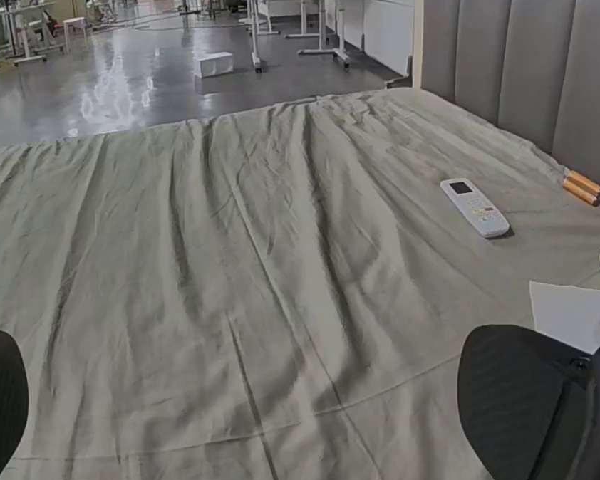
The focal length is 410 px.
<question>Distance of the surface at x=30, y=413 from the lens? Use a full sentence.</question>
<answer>The surface at x=30, y=413 lies at roughly 31 centimetres from the camera.</answer>
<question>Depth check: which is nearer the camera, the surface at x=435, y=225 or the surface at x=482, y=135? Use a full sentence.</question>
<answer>Between the surface at x=435, y=225 and the surface at x=482, y=135, the lens is nearest to the surface at x=435, y=225.</answer>
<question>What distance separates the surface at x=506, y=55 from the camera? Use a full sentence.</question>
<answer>The camera sees the surface at x=506, y=55 at a depth of 72 centimetres.</answer>
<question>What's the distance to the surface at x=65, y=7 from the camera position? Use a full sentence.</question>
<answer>The distance between the lens and the surface at x=65, y=7 is 491 centimetres.</answer>
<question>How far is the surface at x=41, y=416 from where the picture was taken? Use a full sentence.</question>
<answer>The distance between the lens and the surface at x=41, y=416 is 31 centimetres.</answer>
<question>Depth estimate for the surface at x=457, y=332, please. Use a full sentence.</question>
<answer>In camera coordinates, the surface at x=457, y=332 has a depth of 42 centimetres.</answer>
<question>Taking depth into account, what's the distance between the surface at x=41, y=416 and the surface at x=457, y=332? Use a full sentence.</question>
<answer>A string stretched from the surface at x=41, y=416 to the surface at x=457, y=332 would measure 42 centimetres.</answer>
